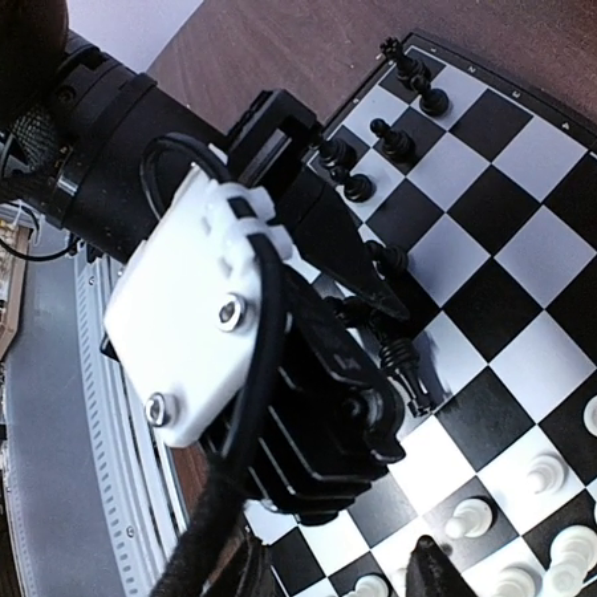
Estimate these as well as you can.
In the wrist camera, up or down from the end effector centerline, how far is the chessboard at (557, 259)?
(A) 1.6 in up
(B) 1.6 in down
A
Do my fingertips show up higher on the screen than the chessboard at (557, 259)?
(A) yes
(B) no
B
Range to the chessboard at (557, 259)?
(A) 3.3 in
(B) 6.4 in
B
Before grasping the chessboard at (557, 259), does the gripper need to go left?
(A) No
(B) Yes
A
